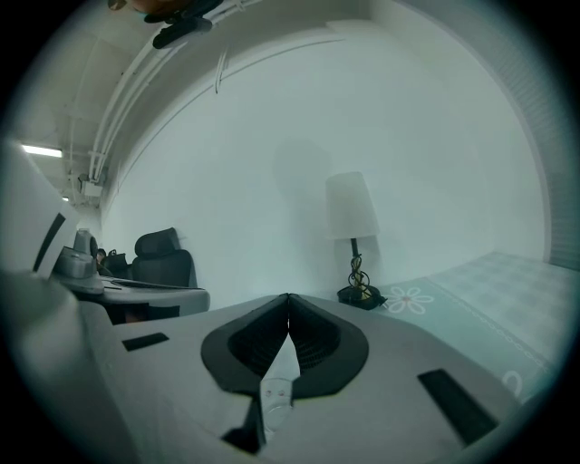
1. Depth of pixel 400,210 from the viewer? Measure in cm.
Around 39.9 centimetres.
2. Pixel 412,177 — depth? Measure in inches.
It's 14.8 inches away.
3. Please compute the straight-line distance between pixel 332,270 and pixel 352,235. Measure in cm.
Looks like 20.1 centimetres.
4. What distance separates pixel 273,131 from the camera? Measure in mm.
It's 509 millimetres away.
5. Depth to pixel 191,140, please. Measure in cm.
Depth: 65.7 centimetres.
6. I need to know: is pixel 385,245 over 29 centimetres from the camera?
Yes.
